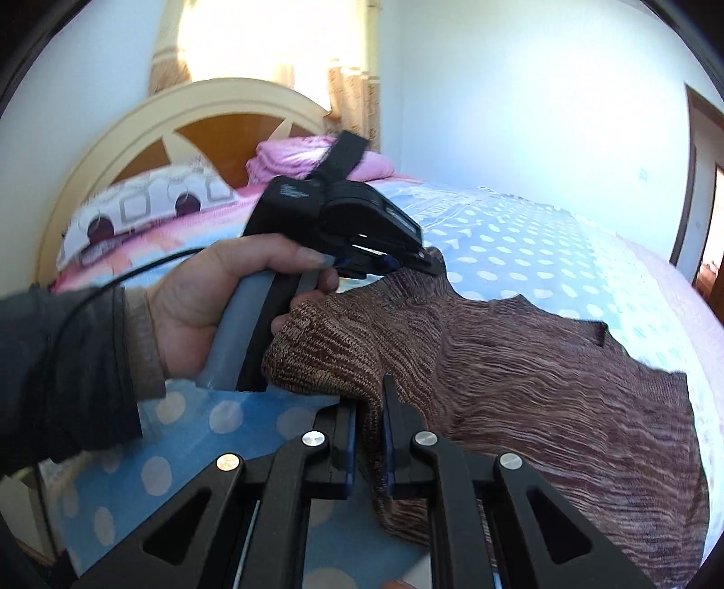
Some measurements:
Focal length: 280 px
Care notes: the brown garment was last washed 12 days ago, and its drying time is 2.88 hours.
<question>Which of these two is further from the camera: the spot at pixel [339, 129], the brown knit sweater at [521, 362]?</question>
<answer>spot at pixel [339, 129]</answer>
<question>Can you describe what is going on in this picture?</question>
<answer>In a bedroom, a hand holds a black and grey handheld device in front of a brown ribbed garment lying on a bed. The bed has a blue cover with white dots, a curved wooden headboard, a patterned pillow and some folded pink bedding. Black gripper fingers reach in from the bottom, and a curtained window glows brightly behind the headboard.</answer>
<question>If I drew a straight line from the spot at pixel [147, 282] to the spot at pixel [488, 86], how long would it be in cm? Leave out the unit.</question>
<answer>240.8</answer>
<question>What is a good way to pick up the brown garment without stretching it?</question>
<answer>Gather it loosely and support its weight.</answer>
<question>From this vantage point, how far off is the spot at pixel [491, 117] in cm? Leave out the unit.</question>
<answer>159.5</answer>
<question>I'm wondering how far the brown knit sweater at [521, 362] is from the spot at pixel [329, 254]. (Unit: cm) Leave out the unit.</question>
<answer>16.2</answer>
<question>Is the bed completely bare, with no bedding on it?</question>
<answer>No, it has a polka-dot cover on it and a pillow near the headboard.</answer>
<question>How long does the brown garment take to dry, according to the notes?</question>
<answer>2.88 hours</answer>
